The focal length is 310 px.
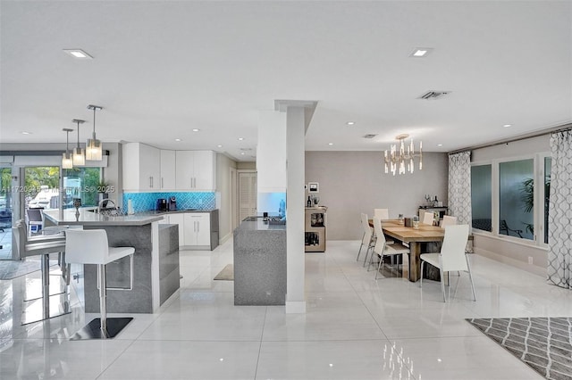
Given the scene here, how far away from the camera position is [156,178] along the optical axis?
7133mm

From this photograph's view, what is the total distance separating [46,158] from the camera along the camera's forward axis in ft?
20.6

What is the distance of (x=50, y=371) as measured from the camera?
7.99ft

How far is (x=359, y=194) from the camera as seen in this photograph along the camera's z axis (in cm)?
806

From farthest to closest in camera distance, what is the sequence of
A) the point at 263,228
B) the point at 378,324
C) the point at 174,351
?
the point at 263,228, the point at 378,324, the point at 174,351

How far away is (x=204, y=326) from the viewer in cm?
323

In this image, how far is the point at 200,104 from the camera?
11.7 feet

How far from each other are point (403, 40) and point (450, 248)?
3.05 meters

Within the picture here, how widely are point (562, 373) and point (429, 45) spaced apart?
265 centimetres

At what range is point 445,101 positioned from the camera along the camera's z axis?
343cm

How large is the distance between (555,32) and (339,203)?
6.25 meters

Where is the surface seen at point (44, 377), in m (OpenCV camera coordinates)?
(-1.82, 1.42, 2.35)

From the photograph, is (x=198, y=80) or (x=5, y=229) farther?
(x=5, y=229)

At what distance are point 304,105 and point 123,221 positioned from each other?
2328 mm

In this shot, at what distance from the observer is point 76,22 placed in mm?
1803

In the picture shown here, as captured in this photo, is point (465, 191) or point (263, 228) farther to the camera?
point (465, 191)

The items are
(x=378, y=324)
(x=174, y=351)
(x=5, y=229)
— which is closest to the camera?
(x=174, y=351)

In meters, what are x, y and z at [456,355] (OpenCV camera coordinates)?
(1.43, 1.39, 2.63)

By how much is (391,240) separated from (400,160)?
1.59m

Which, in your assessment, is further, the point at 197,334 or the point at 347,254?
the point at 347,254

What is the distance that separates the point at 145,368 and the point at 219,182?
18.6ft

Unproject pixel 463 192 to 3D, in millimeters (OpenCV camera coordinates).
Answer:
(4152, 52, 7312)

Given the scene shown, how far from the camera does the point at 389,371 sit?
2.41m
